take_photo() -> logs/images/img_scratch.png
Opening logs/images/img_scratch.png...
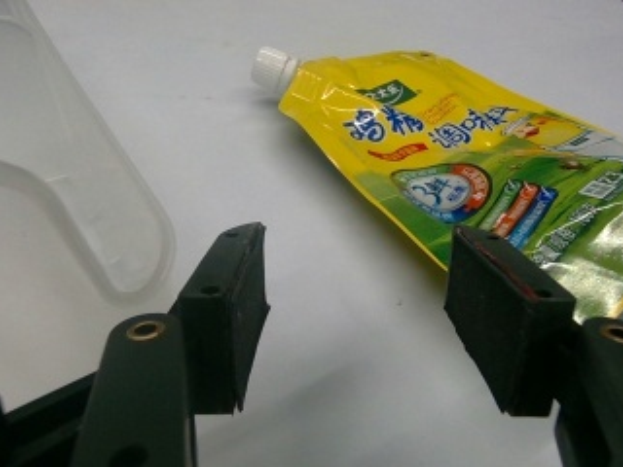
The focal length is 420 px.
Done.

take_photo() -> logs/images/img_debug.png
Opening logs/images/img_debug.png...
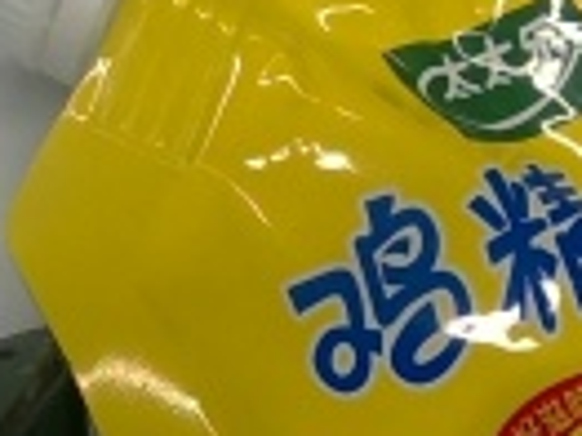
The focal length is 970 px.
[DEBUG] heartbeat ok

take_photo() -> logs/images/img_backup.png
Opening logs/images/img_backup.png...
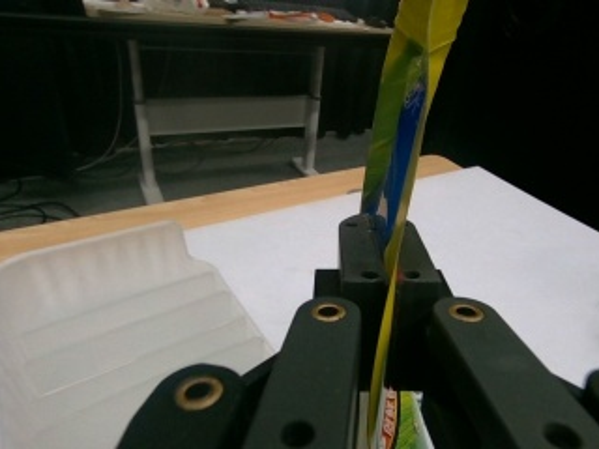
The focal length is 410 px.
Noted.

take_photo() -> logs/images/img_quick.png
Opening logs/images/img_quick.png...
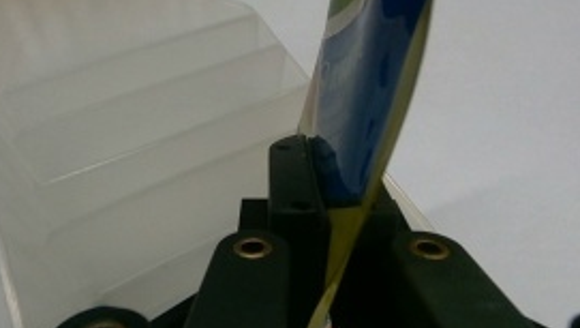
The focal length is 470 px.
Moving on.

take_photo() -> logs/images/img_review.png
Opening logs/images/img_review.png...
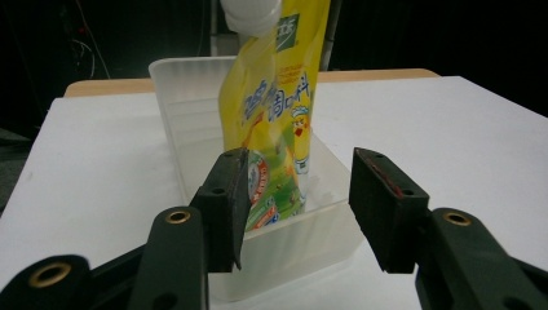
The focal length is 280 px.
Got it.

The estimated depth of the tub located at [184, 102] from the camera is 28.7 cm.
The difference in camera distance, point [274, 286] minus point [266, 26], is 10.2 cm.
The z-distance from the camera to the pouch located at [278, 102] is 18.8 cm.
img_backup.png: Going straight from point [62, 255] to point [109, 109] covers 160.2 cm.
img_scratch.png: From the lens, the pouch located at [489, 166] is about 17.6 cm away.
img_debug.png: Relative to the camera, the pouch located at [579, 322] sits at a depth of 11.8 cm.
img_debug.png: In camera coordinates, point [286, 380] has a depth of 10.2 cm.
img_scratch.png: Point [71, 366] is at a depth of 13.3 cm.
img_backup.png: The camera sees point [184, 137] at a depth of 206.4 cm.
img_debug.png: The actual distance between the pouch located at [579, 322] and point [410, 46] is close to 4.5 cm.
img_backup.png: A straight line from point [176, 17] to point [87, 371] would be 111.9 cm long.
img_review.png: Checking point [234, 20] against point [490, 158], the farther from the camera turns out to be point [490, 158].
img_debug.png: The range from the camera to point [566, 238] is 12.1 cm.
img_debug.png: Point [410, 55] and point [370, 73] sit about 1.0 cm from each other.
